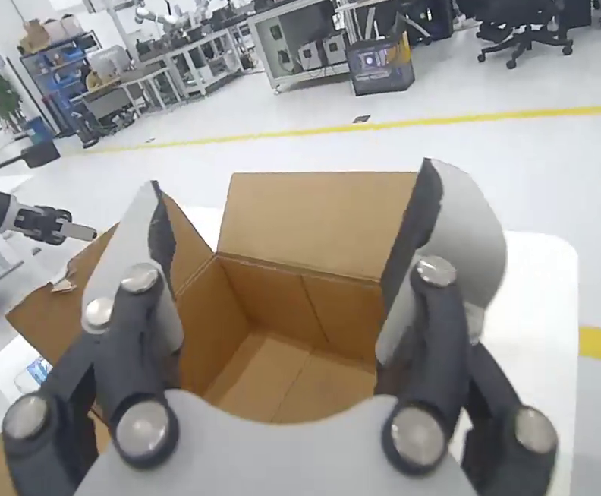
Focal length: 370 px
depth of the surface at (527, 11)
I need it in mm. 2245 millimetres
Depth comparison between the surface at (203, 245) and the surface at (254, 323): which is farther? The surface at (254, 323)
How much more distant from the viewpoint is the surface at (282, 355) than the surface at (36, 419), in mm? 493 millimetres
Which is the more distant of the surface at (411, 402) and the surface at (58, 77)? The surface at (58, 77)
